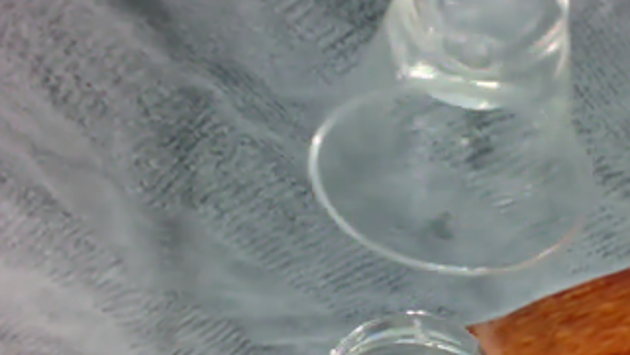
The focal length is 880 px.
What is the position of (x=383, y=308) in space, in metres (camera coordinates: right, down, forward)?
(0.034, 0.066, 0.442)

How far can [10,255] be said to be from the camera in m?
0.485

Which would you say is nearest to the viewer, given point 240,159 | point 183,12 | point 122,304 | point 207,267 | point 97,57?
point 183,12

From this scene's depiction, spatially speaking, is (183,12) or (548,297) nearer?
(183,12)

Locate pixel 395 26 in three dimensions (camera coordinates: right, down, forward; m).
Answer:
(0.028, -0.052, 0.306)

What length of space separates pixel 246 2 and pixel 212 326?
22.9 centimetres

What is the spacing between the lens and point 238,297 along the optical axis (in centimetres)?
46.6

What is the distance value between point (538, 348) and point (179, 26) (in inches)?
9.58

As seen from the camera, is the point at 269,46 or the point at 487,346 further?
the point at 487,346

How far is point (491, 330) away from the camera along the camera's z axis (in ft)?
1.448

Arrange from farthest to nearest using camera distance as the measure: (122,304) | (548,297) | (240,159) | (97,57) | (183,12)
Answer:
1. (122,304)
2. (548,297)
3. (240,159)
4. (97,57)
5. (183,12)

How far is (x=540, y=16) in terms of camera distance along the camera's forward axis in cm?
28.5

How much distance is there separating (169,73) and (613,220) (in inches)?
7.31

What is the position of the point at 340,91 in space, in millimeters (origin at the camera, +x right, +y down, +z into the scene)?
(10, -32, 337)

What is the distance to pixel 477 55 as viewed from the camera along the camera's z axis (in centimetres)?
30.5

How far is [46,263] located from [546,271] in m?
0.260

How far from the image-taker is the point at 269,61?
33.5 cm

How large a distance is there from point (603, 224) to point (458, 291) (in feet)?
0.282

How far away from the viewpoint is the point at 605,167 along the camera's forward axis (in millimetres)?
332

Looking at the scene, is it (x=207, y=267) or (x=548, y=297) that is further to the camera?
(x=207, y=267)

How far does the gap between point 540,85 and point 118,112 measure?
6.82 inches

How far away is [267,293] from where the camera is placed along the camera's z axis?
457 millimetres

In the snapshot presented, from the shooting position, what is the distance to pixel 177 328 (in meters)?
0.503
